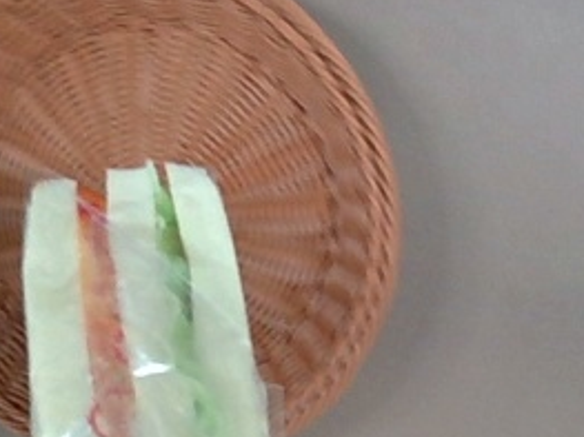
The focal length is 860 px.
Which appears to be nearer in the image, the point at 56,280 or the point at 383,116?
the point at 56,280

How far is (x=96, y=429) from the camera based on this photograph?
0.154m

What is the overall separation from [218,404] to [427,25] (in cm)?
37.2

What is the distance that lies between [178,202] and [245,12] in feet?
0.946

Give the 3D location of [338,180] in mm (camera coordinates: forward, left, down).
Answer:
(490, -26, -20)

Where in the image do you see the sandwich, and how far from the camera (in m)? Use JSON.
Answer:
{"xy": [145, 402], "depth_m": 0.157}

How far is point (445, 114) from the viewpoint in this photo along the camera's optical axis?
498mm

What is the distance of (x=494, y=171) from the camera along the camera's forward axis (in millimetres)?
500

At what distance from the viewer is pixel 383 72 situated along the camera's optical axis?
0.498m

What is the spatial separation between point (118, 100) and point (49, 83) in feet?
0.142

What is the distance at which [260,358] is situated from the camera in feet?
1.691

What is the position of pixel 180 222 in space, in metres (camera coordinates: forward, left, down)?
(0.183, 0.024, 0.001)

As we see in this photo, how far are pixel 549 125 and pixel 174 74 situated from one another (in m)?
0.212

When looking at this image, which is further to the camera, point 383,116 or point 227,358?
point 383,116

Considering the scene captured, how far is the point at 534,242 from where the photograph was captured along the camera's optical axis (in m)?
0.504

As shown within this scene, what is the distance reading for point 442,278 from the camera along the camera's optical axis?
1.685ft

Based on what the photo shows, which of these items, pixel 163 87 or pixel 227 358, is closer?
pixel 227 358

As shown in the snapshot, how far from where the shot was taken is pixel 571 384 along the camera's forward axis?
20.26 inches
